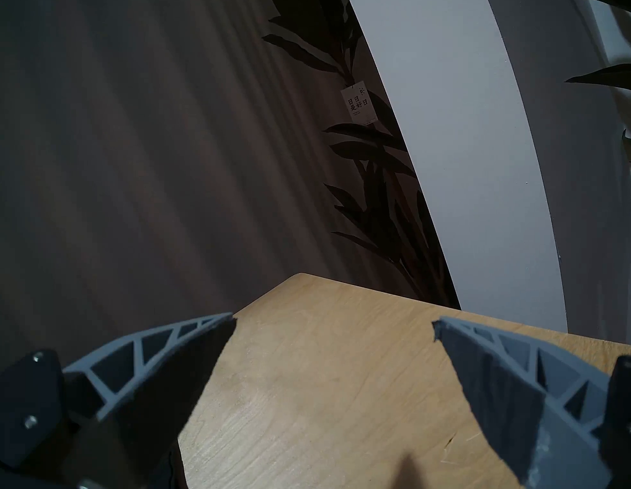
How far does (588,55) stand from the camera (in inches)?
19.56

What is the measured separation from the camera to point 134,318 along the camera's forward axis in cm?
89.8

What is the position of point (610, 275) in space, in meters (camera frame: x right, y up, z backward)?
(0.618, -0.071, -0.549)

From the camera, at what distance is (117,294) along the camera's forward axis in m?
0.871

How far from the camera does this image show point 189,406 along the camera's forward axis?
0.277 ft

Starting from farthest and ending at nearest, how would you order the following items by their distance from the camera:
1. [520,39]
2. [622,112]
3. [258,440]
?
[622,112] > [520,39] > [258,440]

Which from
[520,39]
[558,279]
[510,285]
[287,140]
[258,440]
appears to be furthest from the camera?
[287,140]

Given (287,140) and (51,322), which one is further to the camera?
(287,140)

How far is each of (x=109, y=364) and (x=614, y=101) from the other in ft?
3.367

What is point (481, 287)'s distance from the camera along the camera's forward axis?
53.7 centimetres

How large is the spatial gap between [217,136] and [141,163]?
0.243 metres

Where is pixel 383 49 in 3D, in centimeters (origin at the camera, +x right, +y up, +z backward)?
(10.4, 30.6, -45.7)

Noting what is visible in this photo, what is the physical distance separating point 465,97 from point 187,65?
0.884m

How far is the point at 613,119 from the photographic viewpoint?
0.574 metres

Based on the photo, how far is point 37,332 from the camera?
2.538 ft

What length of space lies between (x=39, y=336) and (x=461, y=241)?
1085 mm

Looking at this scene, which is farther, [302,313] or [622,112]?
[622,112]

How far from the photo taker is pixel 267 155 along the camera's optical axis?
1.063m

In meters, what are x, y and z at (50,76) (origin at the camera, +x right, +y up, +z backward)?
(-0.753, 0.462, -0.739)

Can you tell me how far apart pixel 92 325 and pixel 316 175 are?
0.861 m

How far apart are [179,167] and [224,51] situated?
42.0 centimetres

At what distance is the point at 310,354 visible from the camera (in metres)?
0.334

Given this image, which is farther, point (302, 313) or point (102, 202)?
point (102, 202)
